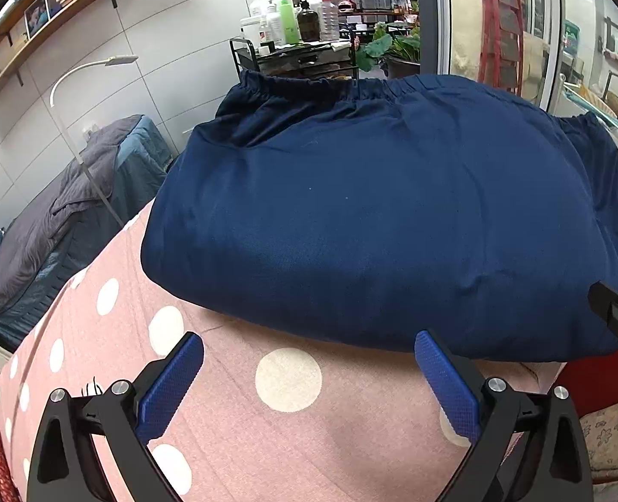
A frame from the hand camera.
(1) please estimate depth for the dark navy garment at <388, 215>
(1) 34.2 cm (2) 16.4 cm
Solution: 2
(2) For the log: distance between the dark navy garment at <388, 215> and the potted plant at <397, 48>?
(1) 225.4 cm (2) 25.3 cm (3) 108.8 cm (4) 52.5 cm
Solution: 1
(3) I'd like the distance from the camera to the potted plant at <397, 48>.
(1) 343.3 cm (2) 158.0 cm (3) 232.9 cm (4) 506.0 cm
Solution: 2
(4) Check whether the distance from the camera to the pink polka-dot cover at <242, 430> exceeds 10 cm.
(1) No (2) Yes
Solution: 2
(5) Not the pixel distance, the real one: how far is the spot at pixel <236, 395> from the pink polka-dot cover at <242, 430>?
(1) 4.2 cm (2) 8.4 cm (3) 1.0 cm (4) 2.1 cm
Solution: 1
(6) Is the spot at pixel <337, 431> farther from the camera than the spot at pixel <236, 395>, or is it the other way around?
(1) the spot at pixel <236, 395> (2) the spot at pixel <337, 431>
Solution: 1
